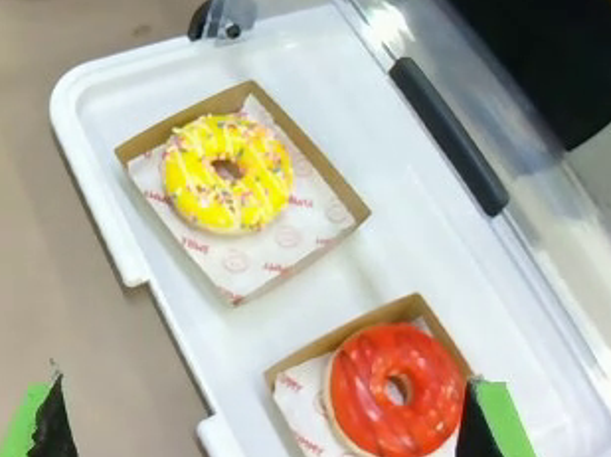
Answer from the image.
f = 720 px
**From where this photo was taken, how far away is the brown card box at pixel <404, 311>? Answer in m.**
The depth is 0.481m.

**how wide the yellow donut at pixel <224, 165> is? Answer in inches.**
Maybe 3.7in.

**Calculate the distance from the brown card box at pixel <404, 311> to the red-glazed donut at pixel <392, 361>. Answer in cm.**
It's about 4.2cm.

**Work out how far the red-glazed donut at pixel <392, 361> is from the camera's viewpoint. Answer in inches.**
It's roughly 17.8in from the lens.

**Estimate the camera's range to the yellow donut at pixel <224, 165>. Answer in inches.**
I'd say 20.0in.

